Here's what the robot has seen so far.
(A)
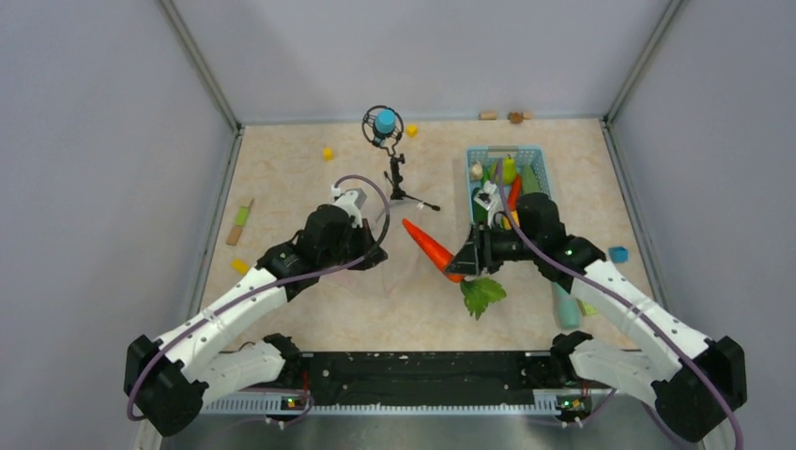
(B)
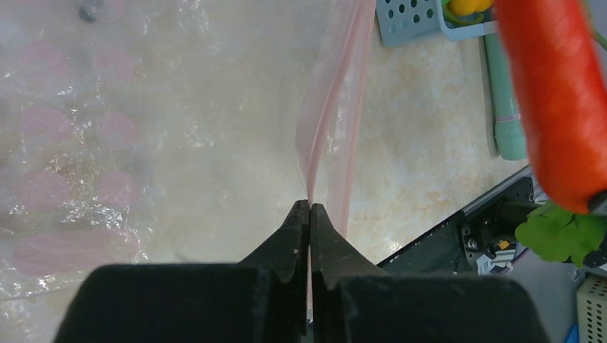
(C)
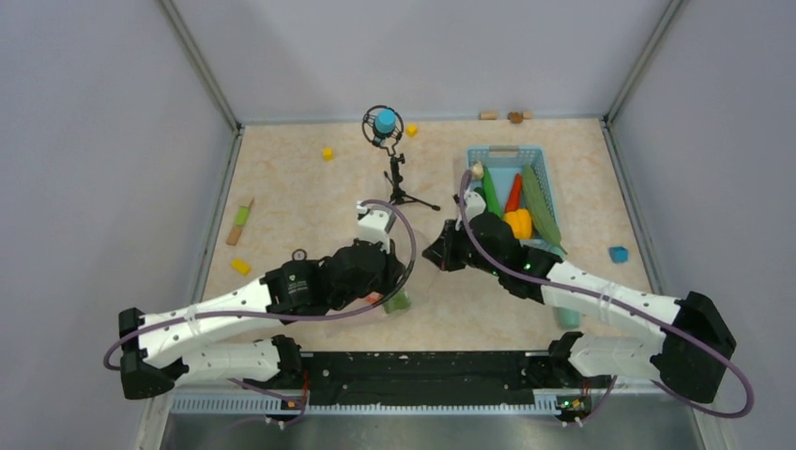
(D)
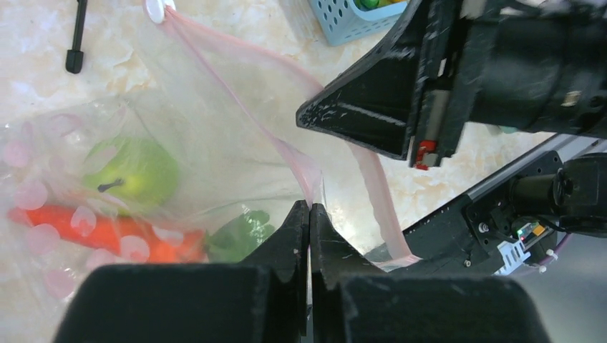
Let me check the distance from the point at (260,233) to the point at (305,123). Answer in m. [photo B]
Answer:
0.117
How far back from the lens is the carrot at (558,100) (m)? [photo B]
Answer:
0.131
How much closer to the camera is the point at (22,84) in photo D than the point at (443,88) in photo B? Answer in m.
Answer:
0.119
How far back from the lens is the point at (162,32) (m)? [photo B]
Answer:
0.240
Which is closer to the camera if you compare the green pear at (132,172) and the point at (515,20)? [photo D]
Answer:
point at (515,20)
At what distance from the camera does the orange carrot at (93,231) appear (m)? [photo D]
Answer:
0.292
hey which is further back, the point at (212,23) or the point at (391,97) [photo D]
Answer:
point at (212,23)
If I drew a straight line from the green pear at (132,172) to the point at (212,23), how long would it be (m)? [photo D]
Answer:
0.184
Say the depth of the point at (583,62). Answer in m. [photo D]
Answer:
0.135
